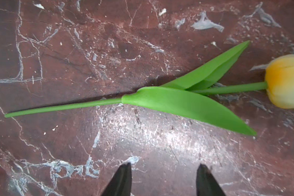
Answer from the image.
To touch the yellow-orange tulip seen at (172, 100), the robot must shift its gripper 1cm to the right, 0cm up and 6cm forward.
